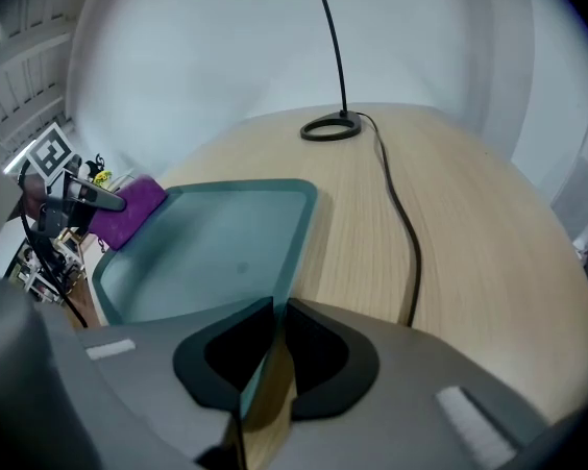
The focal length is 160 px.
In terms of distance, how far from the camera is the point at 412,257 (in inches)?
4.40

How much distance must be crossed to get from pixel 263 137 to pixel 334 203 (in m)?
0.355

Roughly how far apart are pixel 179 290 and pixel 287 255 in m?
0.118

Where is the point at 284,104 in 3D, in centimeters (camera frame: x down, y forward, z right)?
(-62.4, 61.5, -4.0)

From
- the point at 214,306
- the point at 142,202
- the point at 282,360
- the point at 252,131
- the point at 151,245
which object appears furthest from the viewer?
the point at 252,131

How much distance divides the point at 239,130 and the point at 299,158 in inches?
18.39

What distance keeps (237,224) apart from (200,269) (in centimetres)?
6.3

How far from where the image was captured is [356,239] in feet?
0.444

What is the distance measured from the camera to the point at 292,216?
164mm

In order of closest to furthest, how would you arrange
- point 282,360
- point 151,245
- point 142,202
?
point 282,360, point 151,245, point 142,202

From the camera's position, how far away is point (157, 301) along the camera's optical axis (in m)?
0.131

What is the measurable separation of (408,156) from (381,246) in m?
0.188

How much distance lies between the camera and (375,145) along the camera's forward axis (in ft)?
0.800

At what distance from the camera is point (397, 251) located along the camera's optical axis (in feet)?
0.388

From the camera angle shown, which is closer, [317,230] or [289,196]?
[317,230]

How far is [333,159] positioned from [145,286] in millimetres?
318

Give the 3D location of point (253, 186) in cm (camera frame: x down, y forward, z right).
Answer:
(-6.8, 20.7, -5.5)

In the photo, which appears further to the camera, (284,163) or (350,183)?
(284,163)

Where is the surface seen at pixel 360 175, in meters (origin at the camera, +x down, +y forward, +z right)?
(-0.078, 0.194, 0.089)

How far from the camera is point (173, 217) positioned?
213mm

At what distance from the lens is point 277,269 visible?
0.128 m

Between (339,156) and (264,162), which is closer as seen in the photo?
(339,156)

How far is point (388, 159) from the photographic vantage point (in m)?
0.207
